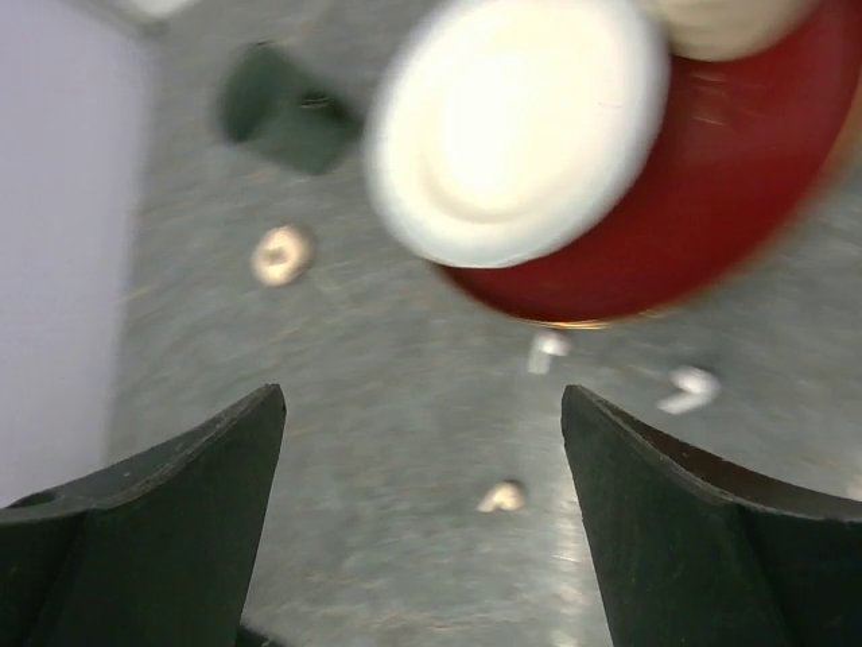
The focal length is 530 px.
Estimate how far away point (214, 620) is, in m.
0.101
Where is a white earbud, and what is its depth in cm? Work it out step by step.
Position in the image: (698, 384)
Endpoints: (682, 413), (701, 370)
Apparent span = sqrt((701 - 682)^2 + (413 - 370)^2) = 47 px
Actual span ≈ 2.7 cm
Distance = focal length * actual span / apparent span = 530 * 2.7 / 47 = 30.4 cm
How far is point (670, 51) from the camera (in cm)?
31.6
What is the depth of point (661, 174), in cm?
32.5
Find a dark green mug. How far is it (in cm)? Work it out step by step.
Position in the image: (315, 138)
Endpoints: (229, 73), (334, 162)
Apparent span = sqrt((334 - 229)^2 + (162 - 73)^2) = 138 px
Actual span ≈ 11.6 cm
Distance = focal length * actual span / apparent span = 530 * 11.6 / 138 = 44.6 cm
